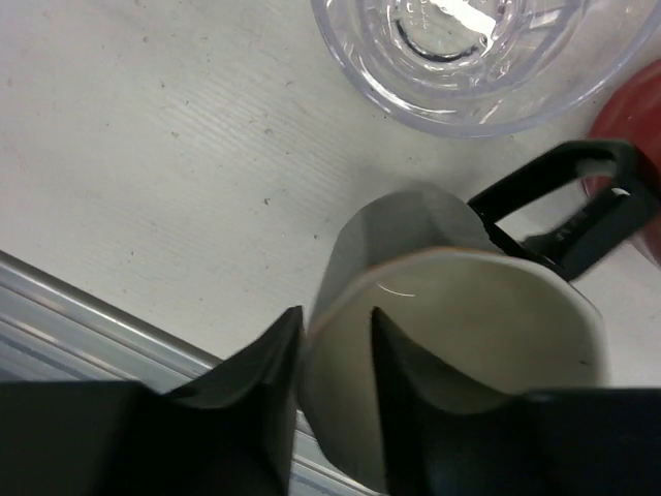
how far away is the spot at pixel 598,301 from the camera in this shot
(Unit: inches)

8.3 inches.

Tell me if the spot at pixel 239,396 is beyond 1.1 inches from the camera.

Yes.

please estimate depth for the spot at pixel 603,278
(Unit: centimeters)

20.4 centimeters.

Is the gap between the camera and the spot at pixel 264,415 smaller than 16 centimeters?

Yes.

